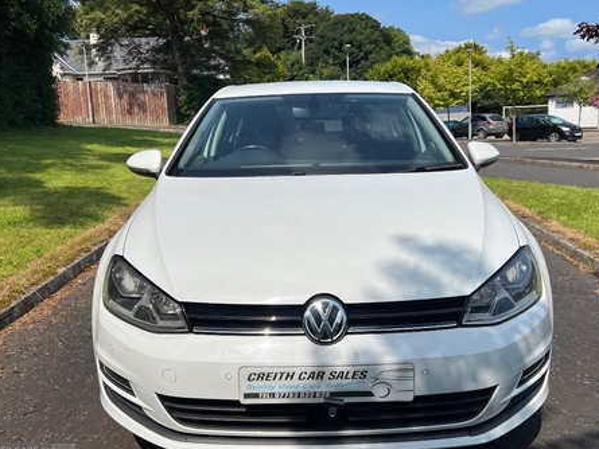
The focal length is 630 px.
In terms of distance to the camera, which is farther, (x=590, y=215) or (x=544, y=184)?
(x=544, y=184)

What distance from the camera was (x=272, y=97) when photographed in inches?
166

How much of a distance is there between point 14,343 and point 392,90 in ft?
9.82

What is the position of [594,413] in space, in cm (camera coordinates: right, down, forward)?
(143, 92, 306)

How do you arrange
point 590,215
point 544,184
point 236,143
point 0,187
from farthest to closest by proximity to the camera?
point 544,184
point 0,187
point 590,215
point 236,143

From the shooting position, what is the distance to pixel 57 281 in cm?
518

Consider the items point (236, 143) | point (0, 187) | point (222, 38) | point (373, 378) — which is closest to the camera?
point (373, 378)

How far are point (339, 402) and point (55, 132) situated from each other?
813 inches

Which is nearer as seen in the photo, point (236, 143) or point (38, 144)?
point (236, 143)

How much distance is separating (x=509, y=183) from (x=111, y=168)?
7.30m

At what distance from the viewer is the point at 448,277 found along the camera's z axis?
2358 mm

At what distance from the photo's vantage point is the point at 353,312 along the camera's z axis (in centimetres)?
227

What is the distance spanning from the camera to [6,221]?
22.7 ft

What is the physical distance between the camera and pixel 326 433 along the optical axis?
89.5 inches

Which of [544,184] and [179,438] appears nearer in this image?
[179,438]

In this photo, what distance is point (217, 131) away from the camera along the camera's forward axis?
3995mm

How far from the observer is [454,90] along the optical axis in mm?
45743

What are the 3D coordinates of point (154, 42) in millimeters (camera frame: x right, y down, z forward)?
(-8757, -11001, 38216)

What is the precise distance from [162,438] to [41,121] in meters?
22.4

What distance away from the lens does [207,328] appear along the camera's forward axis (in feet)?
7.57

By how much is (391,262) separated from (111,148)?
47.7 feet

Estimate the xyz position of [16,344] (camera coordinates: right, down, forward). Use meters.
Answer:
(-1.81, 0.77, 4.10)

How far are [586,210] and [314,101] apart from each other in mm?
5240
